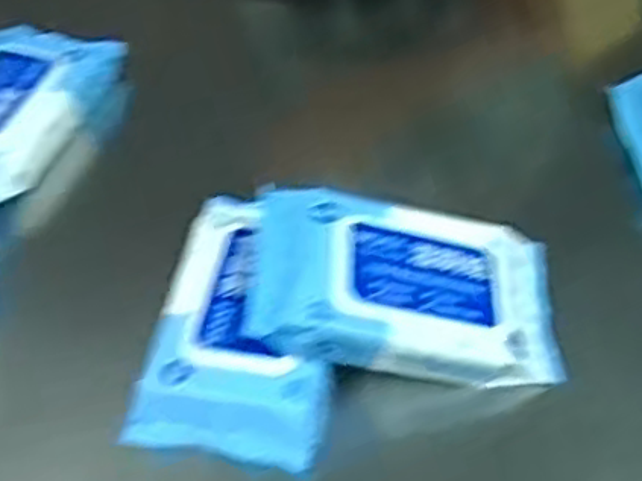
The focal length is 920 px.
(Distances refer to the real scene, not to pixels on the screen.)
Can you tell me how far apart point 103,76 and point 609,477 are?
0.478 meters

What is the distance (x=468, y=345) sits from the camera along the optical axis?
533 millimetres

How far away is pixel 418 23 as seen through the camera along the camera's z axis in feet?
3.417

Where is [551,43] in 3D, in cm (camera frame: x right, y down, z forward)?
(23.3, -19.9, 91.2)

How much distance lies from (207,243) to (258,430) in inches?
5.14

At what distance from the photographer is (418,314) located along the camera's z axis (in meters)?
0.529

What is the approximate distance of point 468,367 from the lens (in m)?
0.533

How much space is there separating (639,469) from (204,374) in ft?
0.900

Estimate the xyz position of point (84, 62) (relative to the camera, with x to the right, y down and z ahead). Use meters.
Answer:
(-0.190, -0.143, 0.731)

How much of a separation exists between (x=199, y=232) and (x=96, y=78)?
0.679 ft

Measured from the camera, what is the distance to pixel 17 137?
679 millimetres

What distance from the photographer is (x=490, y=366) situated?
1.746 ft

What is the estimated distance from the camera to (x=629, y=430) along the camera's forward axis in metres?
0.582

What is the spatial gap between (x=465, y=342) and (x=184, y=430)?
16.8 centimetres

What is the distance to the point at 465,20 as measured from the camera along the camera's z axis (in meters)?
1.009

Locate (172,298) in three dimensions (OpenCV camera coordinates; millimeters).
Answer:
(-92, 35, 571)

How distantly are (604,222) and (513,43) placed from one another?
11.23 inches

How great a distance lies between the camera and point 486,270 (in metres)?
0.565
